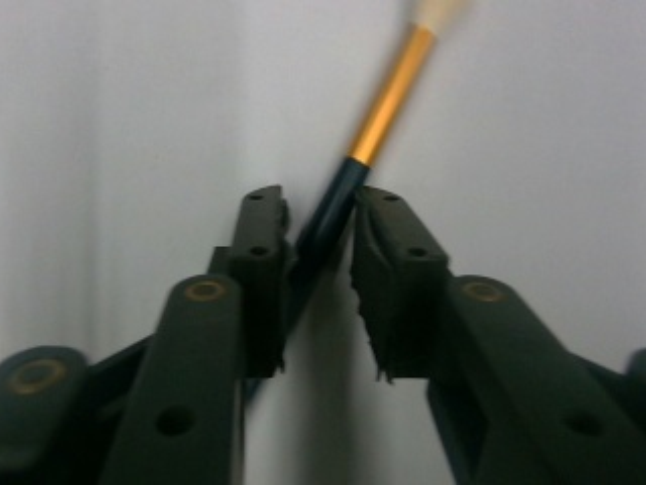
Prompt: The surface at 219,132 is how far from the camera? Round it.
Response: around 4in

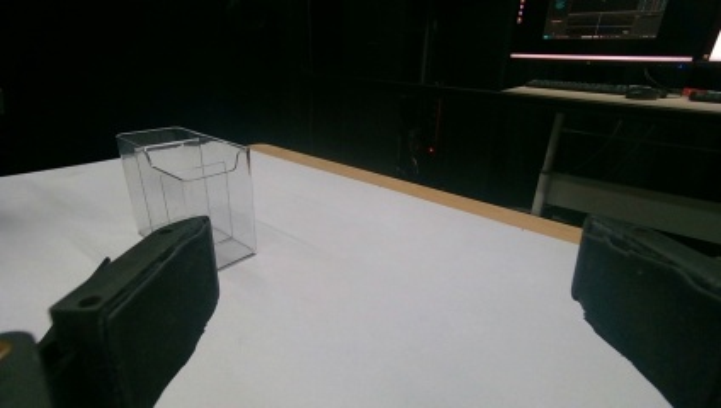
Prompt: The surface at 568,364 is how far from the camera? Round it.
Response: around 9in

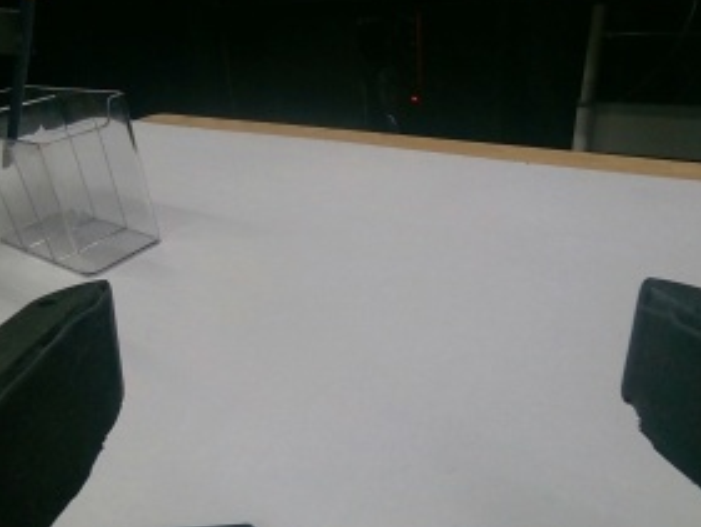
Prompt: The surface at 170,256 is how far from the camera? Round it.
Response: around 14in

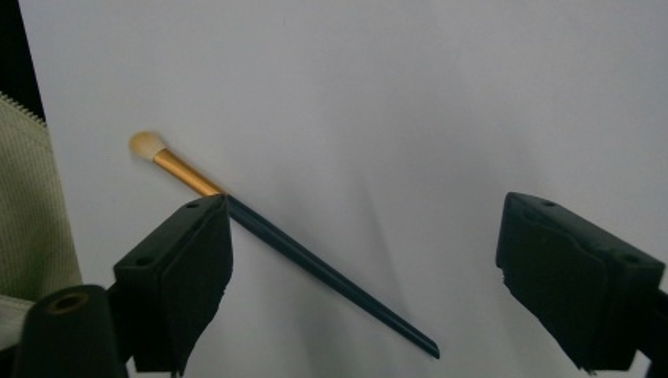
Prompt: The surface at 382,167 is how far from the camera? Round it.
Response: around 6in

